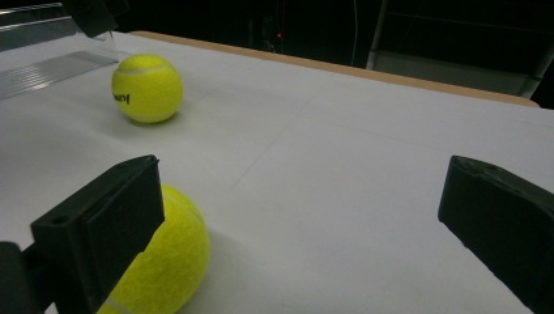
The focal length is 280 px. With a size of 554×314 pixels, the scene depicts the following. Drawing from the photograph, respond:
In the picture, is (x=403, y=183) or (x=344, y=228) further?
(x=403, y=183)

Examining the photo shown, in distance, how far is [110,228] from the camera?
0.061 metres

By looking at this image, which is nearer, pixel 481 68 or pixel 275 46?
pixel 481 68

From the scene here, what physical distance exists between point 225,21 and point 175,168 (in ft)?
4.708

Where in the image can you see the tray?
[46,67]

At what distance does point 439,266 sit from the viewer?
0.169 meters

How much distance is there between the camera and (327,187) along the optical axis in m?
0.221

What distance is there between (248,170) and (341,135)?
105 mm

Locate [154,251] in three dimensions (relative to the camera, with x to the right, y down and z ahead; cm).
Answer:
(-4.7, 3.6, 11.0)

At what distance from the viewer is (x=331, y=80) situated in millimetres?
394

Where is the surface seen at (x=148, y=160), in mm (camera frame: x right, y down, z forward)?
(-36, 1, 80)

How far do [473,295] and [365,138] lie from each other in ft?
0.516

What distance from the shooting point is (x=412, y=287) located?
0.158 metres

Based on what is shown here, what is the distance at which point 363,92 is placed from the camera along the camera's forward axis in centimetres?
36.6

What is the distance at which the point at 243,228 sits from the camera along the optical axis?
18.6 centimetres

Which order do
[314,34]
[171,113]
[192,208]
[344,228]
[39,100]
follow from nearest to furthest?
[192,208]
[344,228]
[171,113]
[39,100]
[314,34]

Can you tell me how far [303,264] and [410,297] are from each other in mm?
60

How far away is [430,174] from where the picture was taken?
0.784 feet
